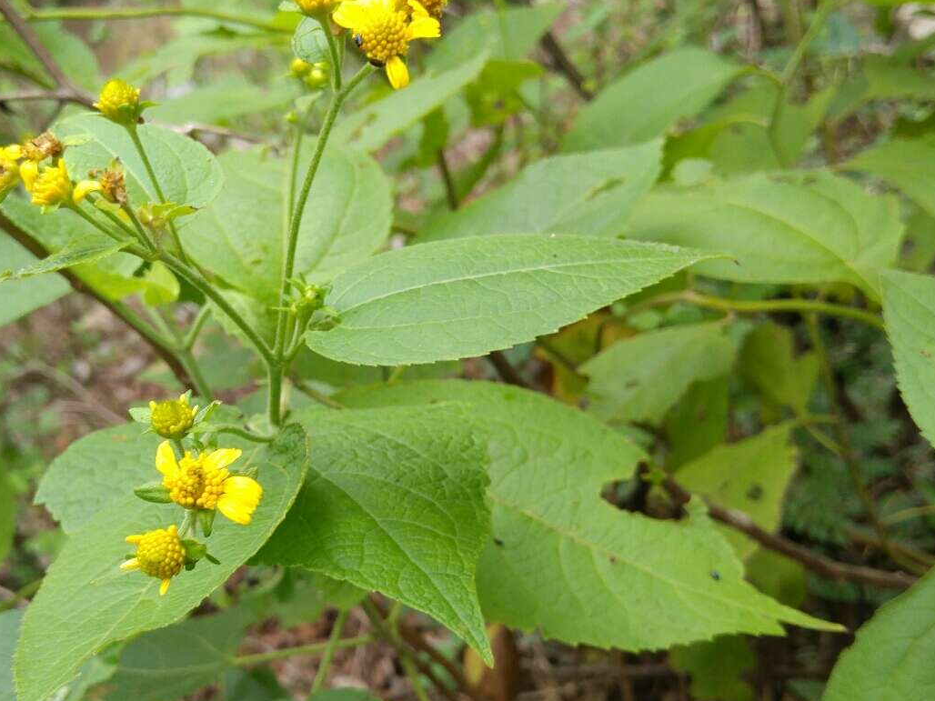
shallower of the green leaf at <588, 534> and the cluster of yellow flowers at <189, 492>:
the cluster of yellow flowers
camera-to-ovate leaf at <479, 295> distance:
221 millimeters
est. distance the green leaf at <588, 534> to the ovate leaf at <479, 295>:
100 millimeters
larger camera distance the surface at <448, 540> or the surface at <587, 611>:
the surface at <587, 611>
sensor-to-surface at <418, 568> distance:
209 millimeters
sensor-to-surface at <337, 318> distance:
222 millimeters
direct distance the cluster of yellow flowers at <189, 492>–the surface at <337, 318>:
44 millimeters
